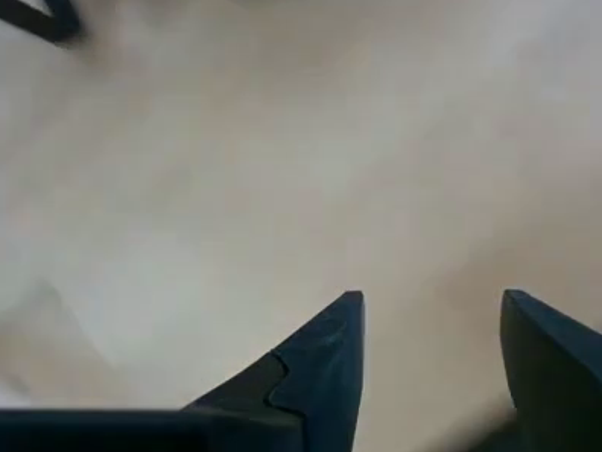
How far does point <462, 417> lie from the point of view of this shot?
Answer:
16.3 centimeters.
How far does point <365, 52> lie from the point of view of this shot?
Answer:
17.3 centimeters.
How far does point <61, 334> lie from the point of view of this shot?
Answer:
21.2 centimeters.
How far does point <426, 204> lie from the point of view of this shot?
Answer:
16.7 centimeters.
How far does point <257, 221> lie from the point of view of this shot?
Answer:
18.6 centimeters.
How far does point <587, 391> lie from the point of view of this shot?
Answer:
6.5 centimeters.
